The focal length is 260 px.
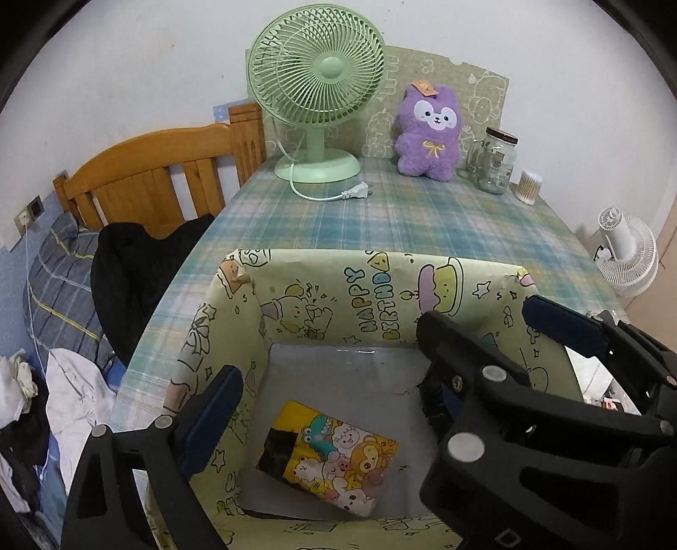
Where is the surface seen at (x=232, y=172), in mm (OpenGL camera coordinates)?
(-278, 317, -572)

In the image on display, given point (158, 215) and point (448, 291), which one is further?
point (158, 215)

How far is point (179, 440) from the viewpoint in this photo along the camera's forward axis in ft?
0.20

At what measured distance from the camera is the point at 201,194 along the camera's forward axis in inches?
23.68

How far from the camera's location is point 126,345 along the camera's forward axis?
0.46 m

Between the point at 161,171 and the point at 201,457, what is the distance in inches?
30.02

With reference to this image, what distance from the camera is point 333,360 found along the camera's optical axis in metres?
0.20

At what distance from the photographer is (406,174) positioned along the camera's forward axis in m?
0.48

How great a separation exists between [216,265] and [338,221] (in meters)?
0.17

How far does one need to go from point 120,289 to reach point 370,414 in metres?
0.65

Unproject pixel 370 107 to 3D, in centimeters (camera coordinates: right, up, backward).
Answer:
(6.5, 41.3, -45.8)

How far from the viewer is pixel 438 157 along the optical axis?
43.4 centimetres

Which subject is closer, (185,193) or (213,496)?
(213,496)

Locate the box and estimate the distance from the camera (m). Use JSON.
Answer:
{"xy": [339, 288], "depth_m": 0.154}

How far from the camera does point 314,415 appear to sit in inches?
5.68

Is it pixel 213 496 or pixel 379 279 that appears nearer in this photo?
pixel 213 496

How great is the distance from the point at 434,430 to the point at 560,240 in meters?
0.47

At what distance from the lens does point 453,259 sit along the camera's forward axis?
0.472ft
